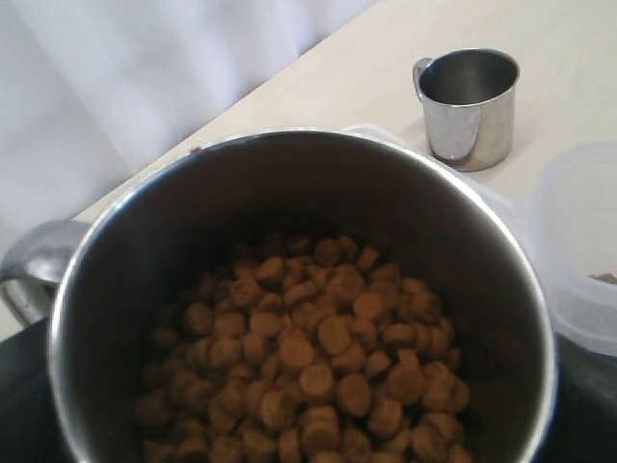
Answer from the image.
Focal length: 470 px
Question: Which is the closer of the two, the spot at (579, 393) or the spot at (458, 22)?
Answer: The spot at (579, 393).

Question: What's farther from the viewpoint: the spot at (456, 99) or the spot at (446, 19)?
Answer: The spot at (446, 19).

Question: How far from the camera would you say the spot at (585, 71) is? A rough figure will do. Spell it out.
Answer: Forty-six centimetres.

